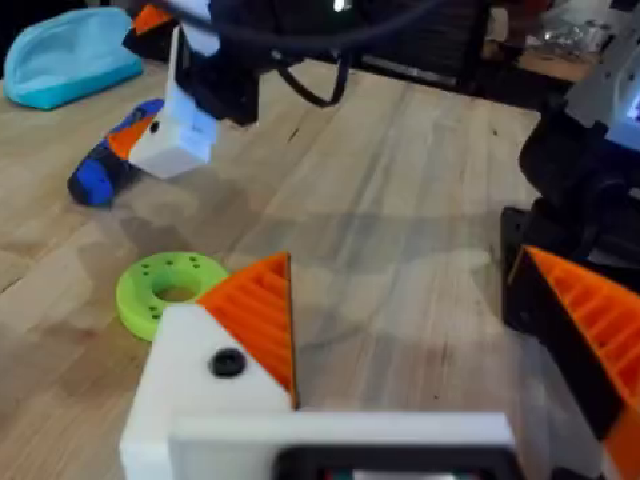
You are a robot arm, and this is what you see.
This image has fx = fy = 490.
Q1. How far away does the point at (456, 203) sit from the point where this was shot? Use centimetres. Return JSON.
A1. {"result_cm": 58.2}

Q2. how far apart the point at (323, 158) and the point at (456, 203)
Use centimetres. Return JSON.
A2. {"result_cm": 17.2}

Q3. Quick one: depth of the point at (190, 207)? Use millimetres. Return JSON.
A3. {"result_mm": 488}

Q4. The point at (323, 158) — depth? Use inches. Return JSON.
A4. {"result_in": 24.4}

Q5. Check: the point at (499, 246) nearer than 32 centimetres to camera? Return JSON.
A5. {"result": false}

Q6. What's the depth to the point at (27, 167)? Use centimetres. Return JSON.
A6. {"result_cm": 49.8}

